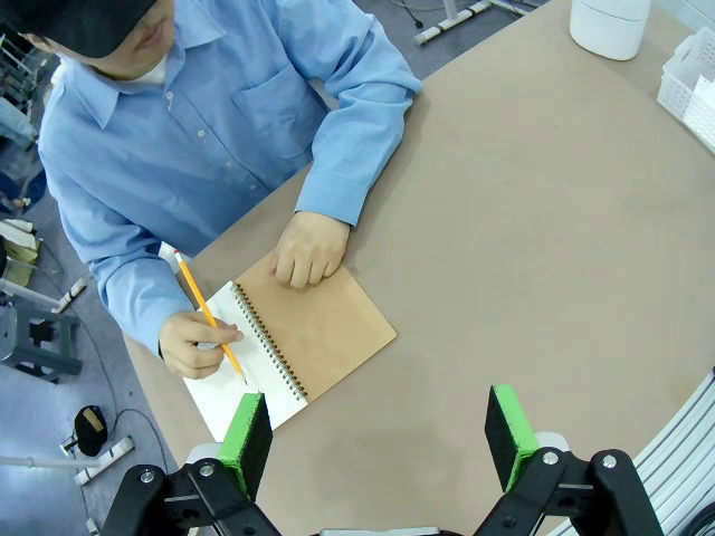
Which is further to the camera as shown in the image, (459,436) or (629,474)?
(459,436)

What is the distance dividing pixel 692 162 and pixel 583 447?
43.3cm

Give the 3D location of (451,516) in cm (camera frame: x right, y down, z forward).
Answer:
(11.0, 28.0, 39.9)

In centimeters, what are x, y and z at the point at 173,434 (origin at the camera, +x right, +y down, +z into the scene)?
(-27.4, 24.2, 52.9)

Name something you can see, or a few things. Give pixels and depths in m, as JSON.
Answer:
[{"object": "pencil", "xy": [207, 315], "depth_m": 0.491}]

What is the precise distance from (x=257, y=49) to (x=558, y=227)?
0.455 meters

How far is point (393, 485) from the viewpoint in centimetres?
42.9

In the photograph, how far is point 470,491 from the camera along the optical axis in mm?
402

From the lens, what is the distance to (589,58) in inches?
20.57

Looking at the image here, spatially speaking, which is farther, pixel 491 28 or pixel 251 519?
pixel 491 28

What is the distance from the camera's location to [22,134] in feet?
8.464

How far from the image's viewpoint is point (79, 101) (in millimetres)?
403

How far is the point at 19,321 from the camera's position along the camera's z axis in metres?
1.466

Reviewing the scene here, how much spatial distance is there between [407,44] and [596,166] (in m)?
1.658

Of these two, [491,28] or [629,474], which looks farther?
[491,28]

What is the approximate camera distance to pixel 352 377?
1.583ft

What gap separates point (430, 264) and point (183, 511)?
44.0 centimetres

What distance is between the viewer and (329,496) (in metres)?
0.445
